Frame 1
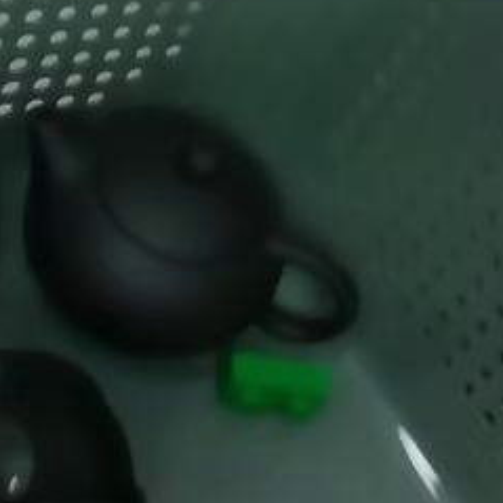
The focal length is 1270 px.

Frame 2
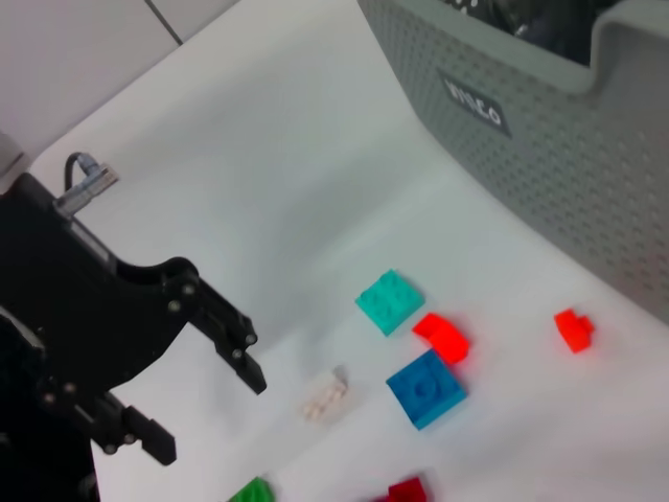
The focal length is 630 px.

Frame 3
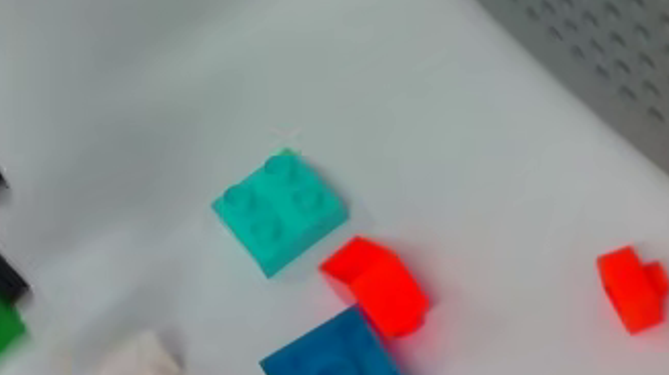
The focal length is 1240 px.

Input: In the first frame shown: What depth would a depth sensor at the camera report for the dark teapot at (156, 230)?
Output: 14.0 in
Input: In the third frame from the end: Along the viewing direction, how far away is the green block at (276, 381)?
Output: 15.3 in
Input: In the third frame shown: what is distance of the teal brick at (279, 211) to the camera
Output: 15.0 in
